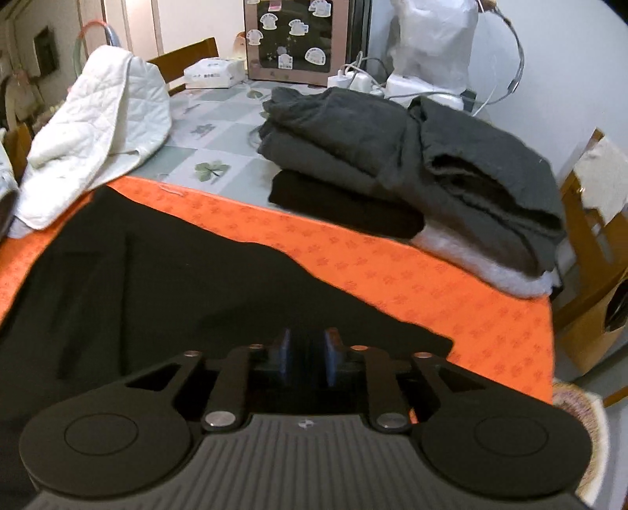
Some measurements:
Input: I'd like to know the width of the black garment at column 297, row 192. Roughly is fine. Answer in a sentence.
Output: The span of the black garment at column 297, row 192 from edge to edge is 4 cm.
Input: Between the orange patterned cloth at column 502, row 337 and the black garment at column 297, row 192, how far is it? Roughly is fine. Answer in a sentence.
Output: The segment joining the black garment at column 297, row 192 and the orange patterned cloth at column 502, row 337 has a length of 25 cm.
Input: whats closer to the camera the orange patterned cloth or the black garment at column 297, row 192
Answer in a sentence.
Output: Depth-wise, of the orange patterned cloth and the black garment at column 297, row 192, the nearer is the orange patterned cloth.
